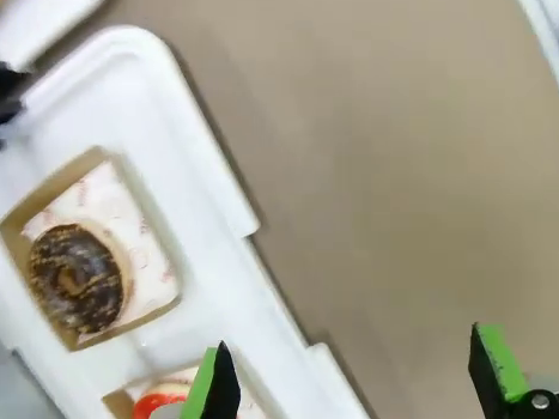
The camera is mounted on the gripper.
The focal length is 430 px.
Could you estimate how far the spot at pixel <394, 171> is from the camera? Use cm. Round it. Answer: Maybe 27 cm.
How far is the spot at pixel <320, 332> from me, looking through this camera? Use cm. Round it. Answer: Somewhere near 30 cm.
How far off is the spot at pixel <84, 222> from whoever took this picture? Use cm. Round it. Answer: Estimated at 29 cm.
Give me the depth of the spot at pixel <365, 328>. Use cm. Round it. Answer: Its depth is about 30 cm.
What depth does the camera see the spot at pixel <259, 351> at? Use cm. Round it. Answer: It's roughly 31 cm from the lens.
Can you estimate how far the spot at pixel <320, 332> is from the spot at pixel <394, 171>? Use cm. Round it. Answer: 12 cm
What's the z-distance of the spot at pixel <311, 244> from the camera? Use cm. Round it. Answer: Approximately 29 cm.
